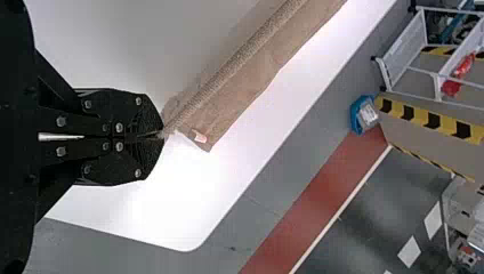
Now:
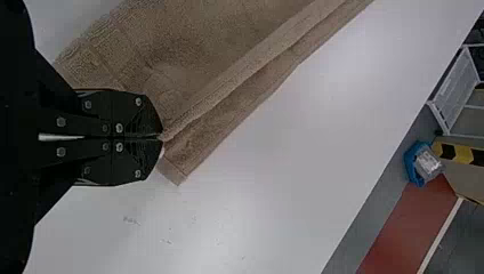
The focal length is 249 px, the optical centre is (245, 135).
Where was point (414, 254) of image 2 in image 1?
[345, 188]
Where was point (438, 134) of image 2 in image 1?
[382, 90]
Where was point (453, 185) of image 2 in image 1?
[386, 135]
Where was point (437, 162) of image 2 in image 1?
[375, 115]
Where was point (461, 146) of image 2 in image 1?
[397, 102]
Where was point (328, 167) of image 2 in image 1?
[257, 110]
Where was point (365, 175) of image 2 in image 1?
[288, 118]
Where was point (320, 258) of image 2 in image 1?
[247, 177]
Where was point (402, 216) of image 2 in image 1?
[340, 158]
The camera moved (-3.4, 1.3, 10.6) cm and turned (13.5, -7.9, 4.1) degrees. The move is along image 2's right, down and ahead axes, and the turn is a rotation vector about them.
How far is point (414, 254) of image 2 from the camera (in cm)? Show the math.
Same point in image 1: (345, 188)
Lens distortion: small
Without the rotation = (345, 188) rotated by (-13.5, 7.9, -4.1) degrees = (405, 250)
Parallax in x = 405 - 414 = -9 px, too small to triangulate
Estimated depth ≈ 215.9 cm
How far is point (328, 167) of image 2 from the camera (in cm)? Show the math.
Same point in image 1: (257, 110)
Lens distortion: small
Without the rotation = (257, 110) rotated by (-13.5, 7.9, -4.1) degrees = (292, 167)
Parallax in x = 292 - 328 = -36 px
Pixels from centre = 292 - 245 = 47 px
Depth = (focal length × move right - pixels from centre × move ahead) / parallax = (249 × (-3.4) - 47 × 10.6) / (-36) = (-846.6 - 498.2) / (-36) = -1344.8 / (-36) = 37.4 cm
